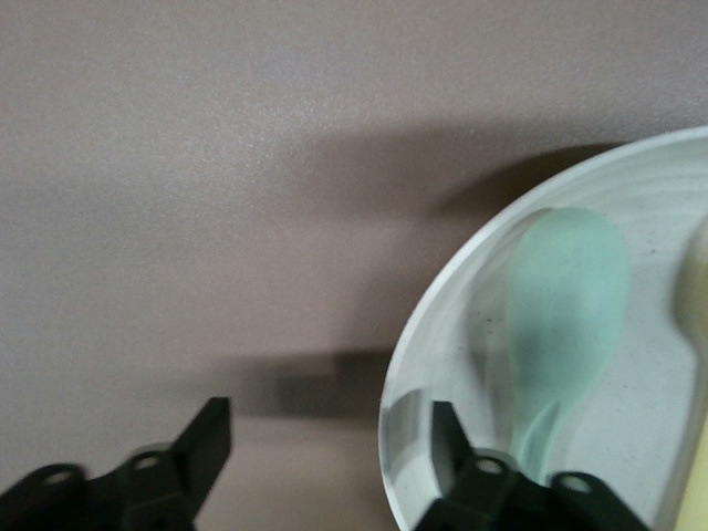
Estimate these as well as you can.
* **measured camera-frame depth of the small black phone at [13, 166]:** Not in frame
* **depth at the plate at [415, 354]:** 152 millimeters
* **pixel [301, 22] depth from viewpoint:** 140 millimeters
